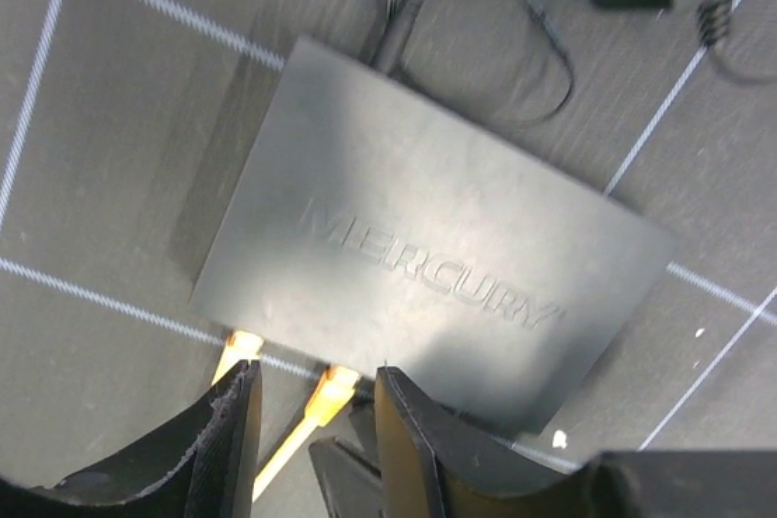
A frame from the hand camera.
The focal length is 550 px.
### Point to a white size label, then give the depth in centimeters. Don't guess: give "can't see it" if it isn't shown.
can't see it

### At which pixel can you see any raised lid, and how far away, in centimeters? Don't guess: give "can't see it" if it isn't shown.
can't see it

### How far forward is the plugs @ (x=335, y=388), measured from the fingertips along where the gripper points? Don't guess: give "can't see it" if it isn't shown.
3.7 cm

